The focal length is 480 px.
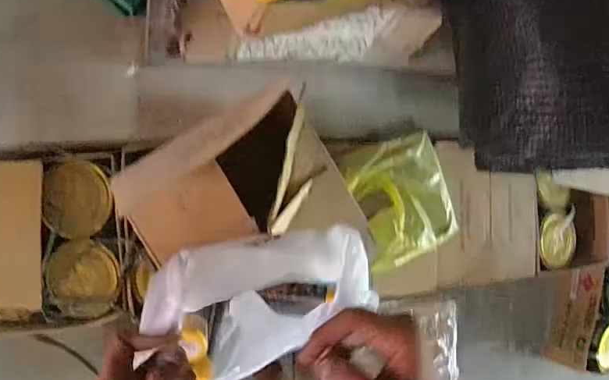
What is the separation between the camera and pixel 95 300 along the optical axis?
2.915 ft

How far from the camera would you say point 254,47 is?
0.925 meters

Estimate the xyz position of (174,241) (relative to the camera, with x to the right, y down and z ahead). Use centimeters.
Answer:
(-20.1, 8.0, 72.3)

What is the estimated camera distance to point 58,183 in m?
0.885

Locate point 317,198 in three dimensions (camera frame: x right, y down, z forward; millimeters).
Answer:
(21, 14, 805)

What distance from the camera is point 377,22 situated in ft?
2.969

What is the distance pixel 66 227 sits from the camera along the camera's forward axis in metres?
0.881

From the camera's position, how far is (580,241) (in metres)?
1.563

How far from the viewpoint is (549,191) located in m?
1.216

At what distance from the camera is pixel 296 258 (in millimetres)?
541

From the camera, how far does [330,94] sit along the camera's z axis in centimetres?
108.4

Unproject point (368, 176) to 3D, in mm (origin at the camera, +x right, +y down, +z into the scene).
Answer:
(135, -29, 1004)
